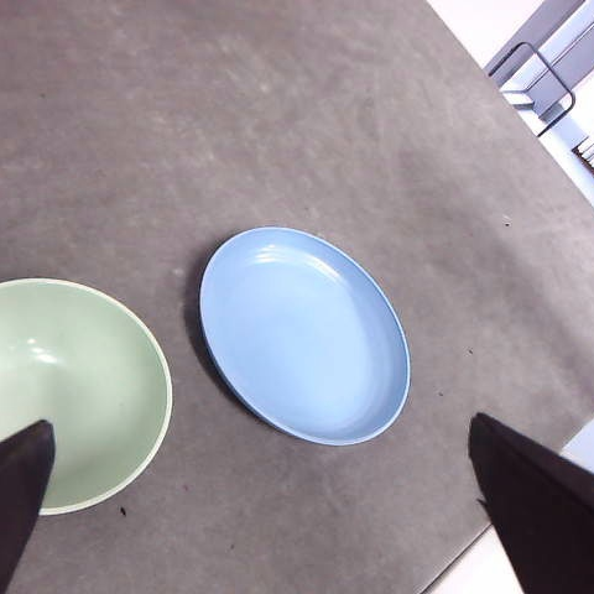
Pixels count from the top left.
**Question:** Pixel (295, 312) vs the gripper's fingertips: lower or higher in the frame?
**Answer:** Higher

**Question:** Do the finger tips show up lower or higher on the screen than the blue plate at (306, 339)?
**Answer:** Lower

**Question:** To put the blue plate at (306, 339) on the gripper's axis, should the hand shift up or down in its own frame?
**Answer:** Down

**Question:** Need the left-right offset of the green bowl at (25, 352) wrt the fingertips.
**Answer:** Left by 0.150 m

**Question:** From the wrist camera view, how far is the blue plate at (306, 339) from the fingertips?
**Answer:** 0.356 m

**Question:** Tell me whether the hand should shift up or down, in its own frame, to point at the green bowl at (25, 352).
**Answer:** Down

